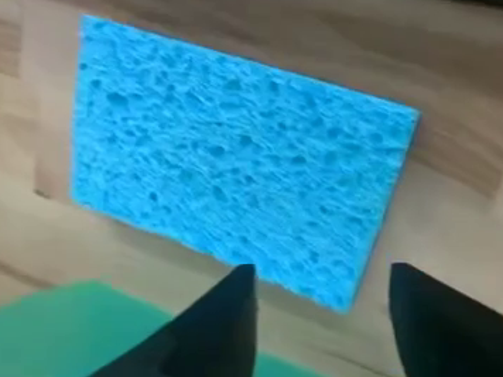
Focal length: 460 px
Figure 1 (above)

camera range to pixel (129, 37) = 5.5 in
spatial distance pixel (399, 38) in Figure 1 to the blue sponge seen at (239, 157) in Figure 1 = 2.2 in
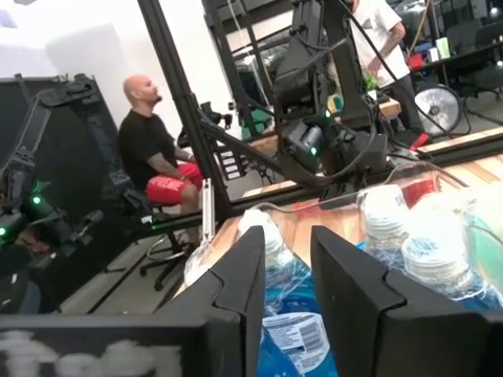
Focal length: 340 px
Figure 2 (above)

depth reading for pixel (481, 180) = 22.4 in
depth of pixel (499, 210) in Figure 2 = 18.3 in
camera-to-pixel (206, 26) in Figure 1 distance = 5.8 in
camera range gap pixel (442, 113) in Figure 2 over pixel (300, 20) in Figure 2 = 100.4 in
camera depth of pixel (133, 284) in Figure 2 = 106.3 in
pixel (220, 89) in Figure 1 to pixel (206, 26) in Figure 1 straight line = 1.1 in
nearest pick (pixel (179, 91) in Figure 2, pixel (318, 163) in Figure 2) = pixel (318, 163) in Figure 2
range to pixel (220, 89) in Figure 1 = 5.2 in
